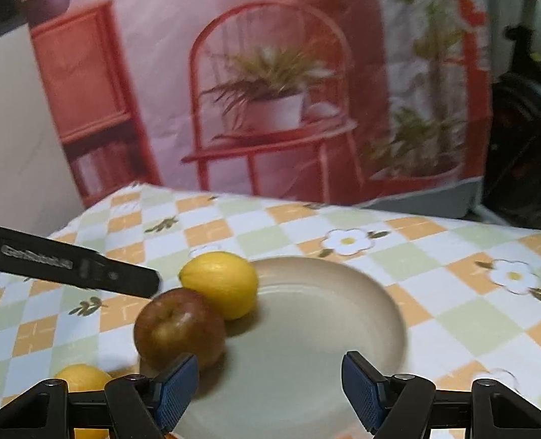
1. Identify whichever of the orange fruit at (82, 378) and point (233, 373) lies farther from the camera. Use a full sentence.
Comparing how far the orange fruit at (82, 378) and point (233, 373) are from the camera, the farther is point (233, 373).
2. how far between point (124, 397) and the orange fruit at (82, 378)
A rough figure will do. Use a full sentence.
The distance separating point (124, 397) and the orange fruit at (82, 378) is roughly 17 centimeters.
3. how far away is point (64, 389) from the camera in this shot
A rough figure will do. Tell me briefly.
The z-distance from the camera to point (64, 389) is 8 centimeters.
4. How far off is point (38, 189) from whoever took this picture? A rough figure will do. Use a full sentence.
Relative to the camera, point (38, 189) sits at a depth of 109 centimeters.
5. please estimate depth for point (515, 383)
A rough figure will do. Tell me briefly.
The camera's distance to point (515, 383) comes out to 20 centimeters.
